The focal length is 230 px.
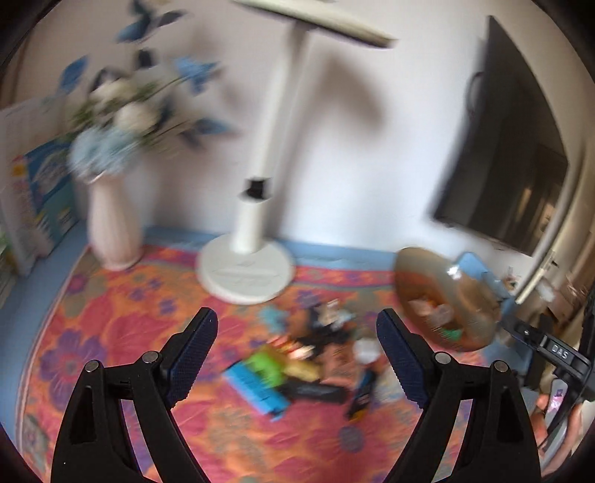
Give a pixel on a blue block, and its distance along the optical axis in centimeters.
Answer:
[257,390], 21.1 centimeters

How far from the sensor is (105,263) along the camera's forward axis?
0.925 ft

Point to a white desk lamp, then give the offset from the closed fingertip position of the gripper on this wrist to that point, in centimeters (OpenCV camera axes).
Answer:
[245, 275], offset (-7.6, 0.8, 21.9)

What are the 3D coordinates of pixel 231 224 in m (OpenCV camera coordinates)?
(-0.131, -0.047, 0.454)

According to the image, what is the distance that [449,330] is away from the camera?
0.359m

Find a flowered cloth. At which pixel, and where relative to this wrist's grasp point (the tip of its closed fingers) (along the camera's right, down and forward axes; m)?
[112,334], offset (-0.230, 0.075, 0.073)

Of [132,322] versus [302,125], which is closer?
[132,322]

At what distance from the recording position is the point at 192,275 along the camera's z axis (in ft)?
1.092

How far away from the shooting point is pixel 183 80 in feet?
0.874

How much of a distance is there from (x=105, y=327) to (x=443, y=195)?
615mm

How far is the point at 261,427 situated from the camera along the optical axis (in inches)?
7.31

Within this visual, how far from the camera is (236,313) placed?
0.304 m

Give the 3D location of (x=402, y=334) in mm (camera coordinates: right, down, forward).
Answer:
(45, 36, 84)

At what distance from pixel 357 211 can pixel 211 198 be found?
1.011ft

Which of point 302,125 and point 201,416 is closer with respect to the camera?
point 201,416

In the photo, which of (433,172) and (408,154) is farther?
(433,172)

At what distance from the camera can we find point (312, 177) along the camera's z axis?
426 millimetres

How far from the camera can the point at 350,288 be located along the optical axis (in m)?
0.406

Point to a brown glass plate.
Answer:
(443,297)

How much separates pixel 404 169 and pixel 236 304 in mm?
430

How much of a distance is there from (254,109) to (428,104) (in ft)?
1.168
